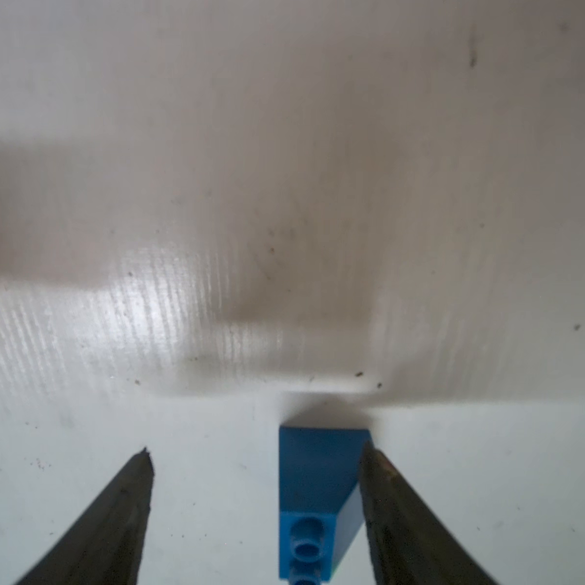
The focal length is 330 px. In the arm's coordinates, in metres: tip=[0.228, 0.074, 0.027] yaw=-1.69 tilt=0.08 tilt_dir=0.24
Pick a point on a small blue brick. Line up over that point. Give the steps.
Small blue brick: at (320, 471)
Going straight down, the gripper lands at: (251, 413)
Error right in the picture ≈ 0.022 m
Error up in the picture ≈ -0.006 m
Picture right, in the arm's axes = (cos(yaw), sin(yaw)) = (cos(-1.69), sin(-1.69)) = (-0.119, -0.993)
Picture up, in the arm's axes = (-sin(yaw), cos(yaw)) = (0.993, -0.119)
Move = error right * picture right + error up * picture up = 0.022 * (-0.119, -0.993) + (-0.006) * (0.993, -0.119) = (-0.009, -0.021) m
Target = tip + move = (0.228, 0.074) + (-0.009, -0.021) = (0.219, 0.053) m
Length of the move = sqrt((-0.009)^2 + (-0.021)^2) = 0.023 m
Lined up already (within 0.02 m)? 0.023 >= 0.02, so no
